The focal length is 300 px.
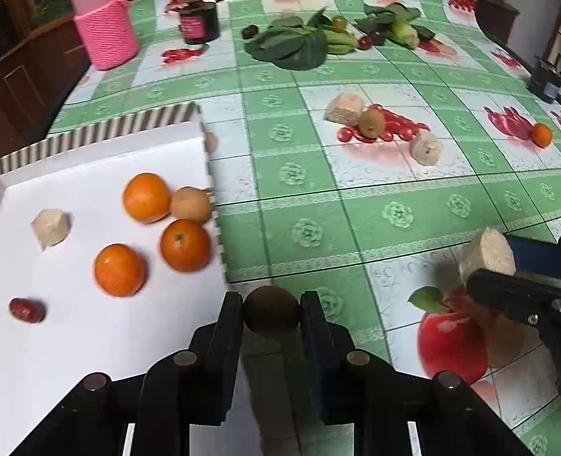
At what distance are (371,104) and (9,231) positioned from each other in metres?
0.361

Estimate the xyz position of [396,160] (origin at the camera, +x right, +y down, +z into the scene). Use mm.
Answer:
(96, -55, 234)

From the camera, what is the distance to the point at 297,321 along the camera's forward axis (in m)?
0.117

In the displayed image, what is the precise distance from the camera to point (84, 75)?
0.347 m

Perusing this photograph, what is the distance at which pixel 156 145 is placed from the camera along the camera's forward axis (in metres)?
0.236

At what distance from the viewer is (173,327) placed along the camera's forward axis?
16.0cm

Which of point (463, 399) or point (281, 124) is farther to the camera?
point (281, 124)

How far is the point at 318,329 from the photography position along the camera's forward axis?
0.313ft

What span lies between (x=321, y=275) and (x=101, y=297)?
0.140 metres

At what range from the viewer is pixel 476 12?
0.441 m

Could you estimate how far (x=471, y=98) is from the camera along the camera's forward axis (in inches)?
11.66

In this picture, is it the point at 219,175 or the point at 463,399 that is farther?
the point at 219,175

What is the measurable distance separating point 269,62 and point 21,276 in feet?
1.105

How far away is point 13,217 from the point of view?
194mm

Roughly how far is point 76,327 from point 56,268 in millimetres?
52

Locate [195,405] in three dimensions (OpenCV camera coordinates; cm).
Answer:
(-2.2, 4.7, 6.8)

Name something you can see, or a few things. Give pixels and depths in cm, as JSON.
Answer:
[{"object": "brownish fruit", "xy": [191, 204], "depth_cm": 17.9}, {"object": "table", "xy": [383, 204], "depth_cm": 21.0}, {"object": "small red fruit", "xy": [27, 309], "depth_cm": 14.2}, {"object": "pink knitted jar", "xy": [105, 20], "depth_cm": 28.3}, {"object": "brown kiwi", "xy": [271, 310], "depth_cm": 11.3}, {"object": "dark jar", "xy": [199, 20], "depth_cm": 33.5}]

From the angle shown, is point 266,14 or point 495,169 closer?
point 495,169
